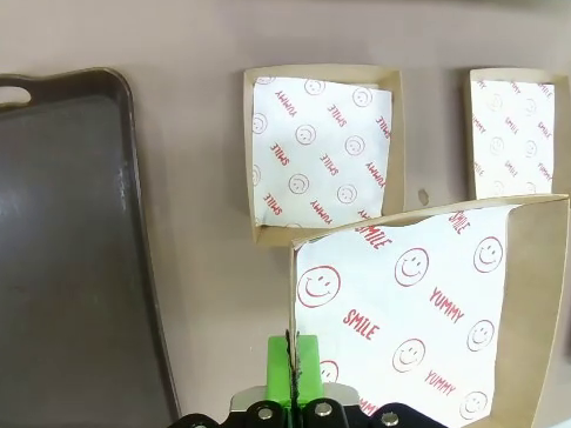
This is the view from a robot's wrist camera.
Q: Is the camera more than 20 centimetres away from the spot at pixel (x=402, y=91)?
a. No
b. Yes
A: b. Yes
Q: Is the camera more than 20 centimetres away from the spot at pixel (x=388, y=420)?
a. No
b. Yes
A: a. No
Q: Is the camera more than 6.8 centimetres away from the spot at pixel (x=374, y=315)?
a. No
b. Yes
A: b. Yes
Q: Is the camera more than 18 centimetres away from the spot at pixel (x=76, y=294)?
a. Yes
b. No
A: a. Yes
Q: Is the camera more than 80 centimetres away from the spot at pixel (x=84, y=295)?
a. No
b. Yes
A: a. No
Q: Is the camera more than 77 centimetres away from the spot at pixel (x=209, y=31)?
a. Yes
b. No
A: b. No
